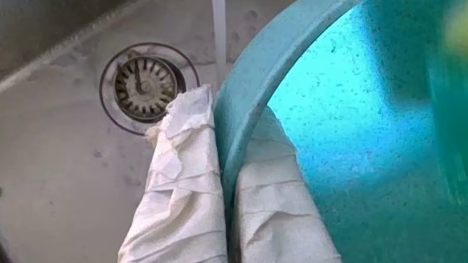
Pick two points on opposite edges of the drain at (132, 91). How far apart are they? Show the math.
Actual span ≈ 11.3 cm
Edge pixels: (107, 114), (178, 51)
Span in the image = √((178 - 107)² + (114 - 51)²) = 95 px
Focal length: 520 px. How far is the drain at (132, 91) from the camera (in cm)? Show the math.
Distance from the camera = focal length · actual span / span in the image = 520 · 11.3 / 95 = 61.9 cm
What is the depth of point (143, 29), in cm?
63.3
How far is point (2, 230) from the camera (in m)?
0.562
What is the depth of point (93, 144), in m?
0.592
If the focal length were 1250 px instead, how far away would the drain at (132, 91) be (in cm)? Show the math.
Distance from the camera = focal length · actual span / span in the image = 1250 · 11.3 / 95 = 148.7 cm
